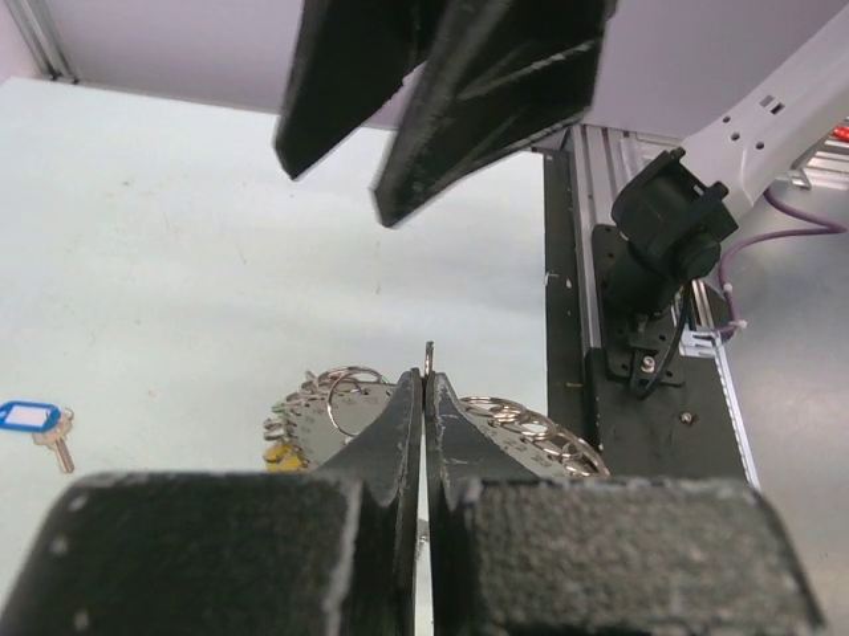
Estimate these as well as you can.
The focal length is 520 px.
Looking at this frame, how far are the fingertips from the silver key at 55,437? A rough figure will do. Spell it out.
thirty-seven centimetres
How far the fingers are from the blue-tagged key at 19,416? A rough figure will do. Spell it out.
forty centimetres
